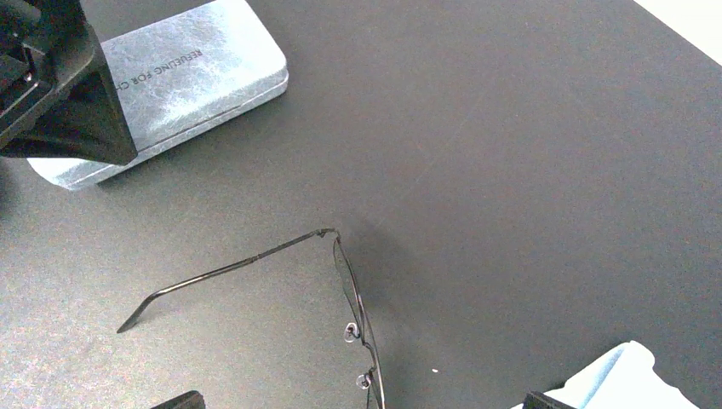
I'd like to know which is nearer the camera: point 657,40 or point 239,130.

point 239,130

What's the z-distance of point 329,168 from the camera? In centimetres, please. Number only.

26.5

how far away is point 282,61 from the camera in this shot
In centimetres, please. Number only.

24.7

How much extra distance from the camera does point 570,390 have compared with point 18,74? In centimetres, please. Number only.

10.4

What is the depth value of point 48,355? In centimetres, please. Number only.

21.4

Please give distance of point 48,355 from point 18,74. In centimetres, please. Number only.

16.7

Estimate, in the real 3D scene, the distance from point 282,61 to point 657,40. In centimetres, please. Number only.

34.1

